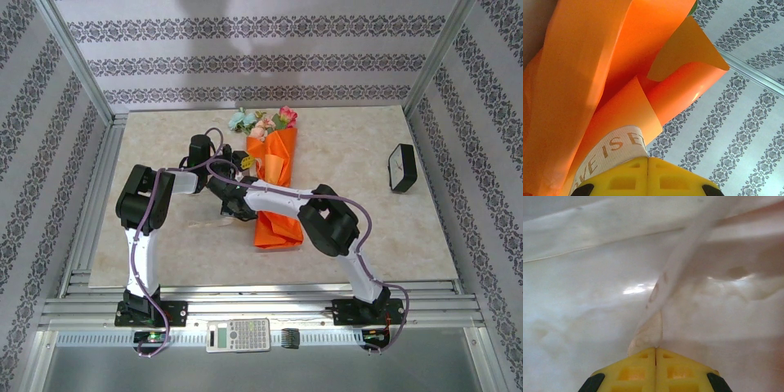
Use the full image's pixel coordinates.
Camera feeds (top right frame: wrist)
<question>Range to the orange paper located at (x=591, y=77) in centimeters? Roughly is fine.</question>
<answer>8 centimeters</answer>
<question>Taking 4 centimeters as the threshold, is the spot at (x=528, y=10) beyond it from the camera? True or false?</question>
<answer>True</answer>
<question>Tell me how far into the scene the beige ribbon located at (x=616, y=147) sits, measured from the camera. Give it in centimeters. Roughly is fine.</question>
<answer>9 centimeters</answer>
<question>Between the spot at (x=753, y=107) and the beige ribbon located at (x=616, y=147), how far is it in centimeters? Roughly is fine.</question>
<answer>76 centimeters</answer>
